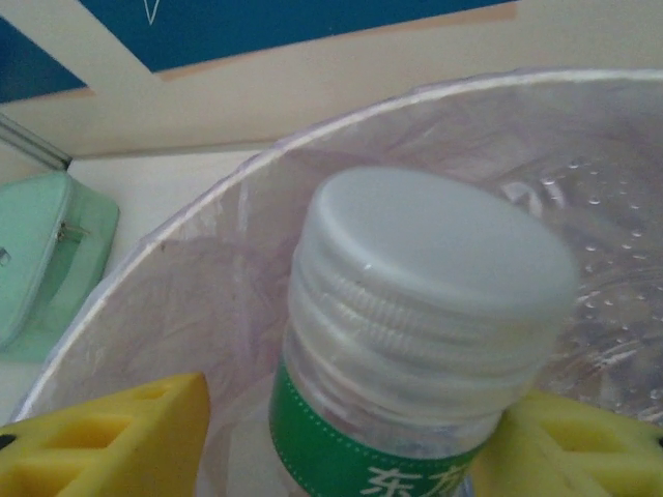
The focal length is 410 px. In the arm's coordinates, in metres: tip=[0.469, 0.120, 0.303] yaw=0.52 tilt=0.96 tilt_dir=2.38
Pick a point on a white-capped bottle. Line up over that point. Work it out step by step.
White-capped bottle: pixel (433, 292)
Where the gripper would land: (335, 393)
Offset right in the picture ≈ 0.029 m
Offset up in the picture ≈ 0.011 m
Picture right, in the arm's axes = (cos(yaw), sin(yaw)) = (cos(0.52), sin(0.52)) = (0.868, 0.497)
Picture up, in the arm's axes = (-sin(yaw), cos(yaw)) = (-0.497, 0.868)
Move = offset right · picture right + offset up · picture up = 0.029 · (0.868, 0.497) + 0.011 · (-0.497, 0.868) = (0.020, 0.024) m
Target = tip + move = (0.469, 0.120) + (0.020, 0.024) = (0.489, 0.144) m
Distance to move = √(0.020² + 0.024²) = 0.031 m
Already lined up (within 0.02 m)? 0.031 ≥ 0.02, so no
